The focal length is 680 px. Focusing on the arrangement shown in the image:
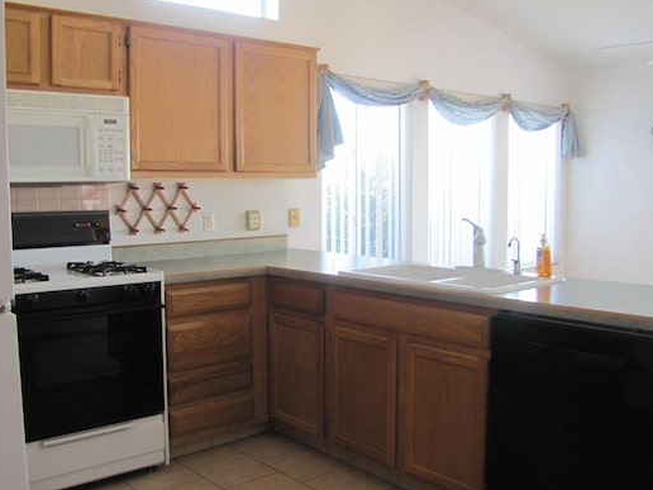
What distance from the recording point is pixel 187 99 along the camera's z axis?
3.42 meters

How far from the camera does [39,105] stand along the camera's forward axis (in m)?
2.91

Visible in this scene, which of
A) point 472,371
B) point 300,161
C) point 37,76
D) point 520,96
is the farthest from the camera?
point 520,96

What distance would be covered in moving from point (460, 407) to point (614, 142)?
4.44m

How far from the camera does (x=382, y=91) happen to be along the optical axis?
4.72 m

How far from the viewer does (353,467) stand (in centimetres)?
308

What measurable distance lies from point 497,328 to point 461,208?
130 inches

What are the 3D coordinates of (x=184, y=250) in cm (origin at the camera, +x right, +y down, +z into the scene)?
(-79, 3, 379)

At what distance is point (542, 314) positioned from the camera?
2243mm

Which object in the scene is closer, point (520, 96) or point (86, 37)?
point (86, 37)

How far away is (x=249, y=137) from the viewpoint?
366cm

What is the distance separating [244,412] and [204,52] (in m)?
1.82

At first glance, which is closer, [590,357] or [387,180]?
[590,357]

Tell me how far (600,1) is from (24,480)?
515 cm

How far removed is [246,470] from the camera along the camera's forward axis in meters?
3.08

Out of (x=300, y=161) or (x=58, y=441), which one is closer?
(x=58, y=441)

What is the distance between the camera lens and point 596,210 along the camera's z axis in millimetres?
6354

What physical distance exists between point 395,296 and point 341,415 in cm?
68

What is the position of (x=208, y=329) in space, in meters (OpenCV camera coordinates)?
(-0.56, 0.40, 3.24)

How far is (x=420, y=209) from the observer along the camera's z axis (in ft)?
17.0

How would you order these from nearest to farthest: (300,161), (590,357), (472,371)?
(590,357)
(472,371)
(300,161)

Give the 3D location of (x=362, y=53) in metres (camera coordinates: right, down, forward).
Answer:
(0.24, -1.29, 4.65)

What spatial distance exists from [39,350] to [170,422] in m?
0.75
